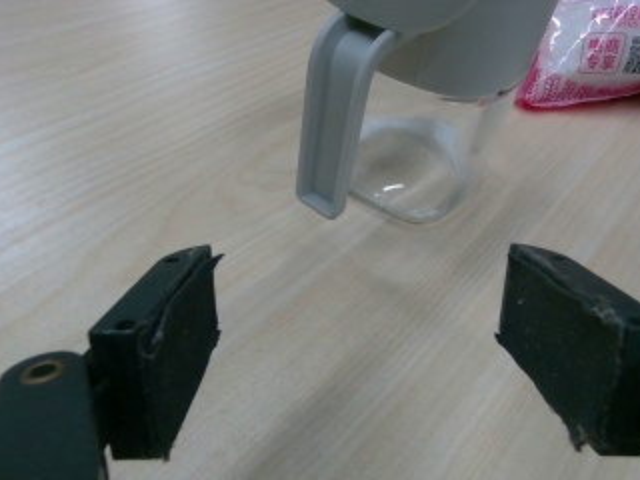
The estimated depth of the jar near (423, 171) from the camera is 9.2 inches.
The estimated depth of the bag near (633, 51) from the camera is 11.2 inches.
The estimated depth of the surface at (499, 265) from the camera is 7.6 inches.
The estimated depth of the surface at (563, 95) from the camera is 11.2 inches.
